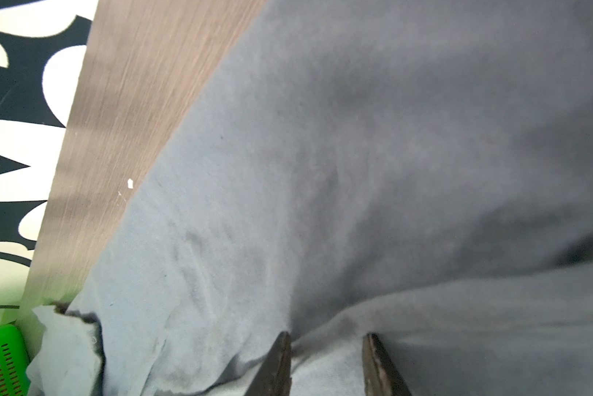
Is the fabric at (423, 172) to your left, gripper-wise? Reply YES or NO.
NO.
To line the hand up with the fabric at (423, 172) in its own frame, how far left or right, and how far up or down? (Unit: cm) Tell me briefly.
Go 3.1 cm right and 6.1 cm up.
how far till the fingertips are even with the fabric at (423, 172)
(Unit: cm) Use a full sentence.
Counting only the direction the gripper points, the fabric at (423, 172) is ahead of the jaw tips by 1.1 cm.
